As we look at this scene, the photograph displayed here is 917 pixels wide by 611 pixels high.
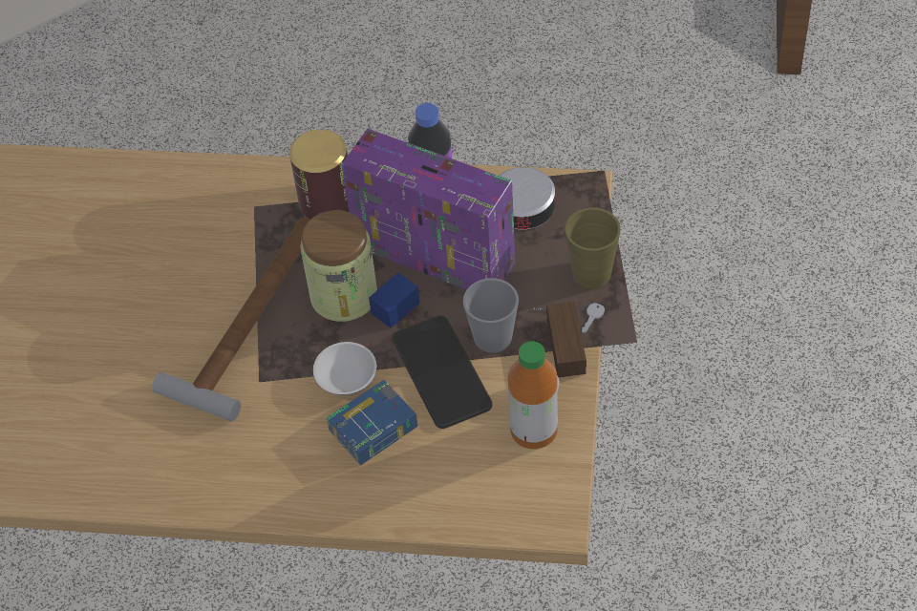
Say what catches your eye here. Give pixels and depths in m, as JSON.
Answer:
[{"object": "block", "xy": [565, 339], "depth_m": 2.135}, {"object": "phone", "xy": [441, 371], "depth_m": 2.144}]

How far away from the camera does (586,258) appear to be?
7.071 ft

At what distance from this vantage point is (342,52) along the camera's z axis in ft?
12.002

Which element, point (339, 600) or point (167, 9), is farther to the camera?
point (167, 9)

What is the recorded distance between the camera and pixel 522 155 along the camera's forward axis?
3.463 metres

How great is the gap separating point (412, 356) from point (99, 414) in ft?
1.284

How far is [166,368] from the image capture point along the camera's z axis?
217.9 centimetres

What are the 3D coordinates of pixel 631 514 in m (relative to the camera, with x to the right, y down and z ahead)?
(0.296, 0.356, 2.967)

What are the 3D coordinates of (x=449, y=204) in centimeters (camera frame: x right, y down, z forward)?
(-1.1, -12.2, 210.1)

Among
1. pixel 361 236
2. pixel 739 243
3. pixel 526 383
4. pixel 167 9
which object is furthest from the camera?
pixel 167 9

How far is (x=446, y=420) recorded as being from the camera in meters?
2.101

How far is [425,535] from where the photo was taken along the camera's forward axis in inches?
79.48

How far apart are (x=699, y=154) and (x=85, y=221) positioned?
149.4cm

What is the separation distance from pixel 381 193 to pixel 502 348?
0.245 metres

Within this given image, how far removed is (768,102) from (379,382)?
65.14 inches

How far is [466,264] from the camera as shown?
2183 mm

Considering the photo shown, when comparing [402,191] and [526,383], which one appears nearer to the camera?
[526,383]

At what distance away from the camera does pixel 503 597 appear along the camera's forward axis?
288.6cm
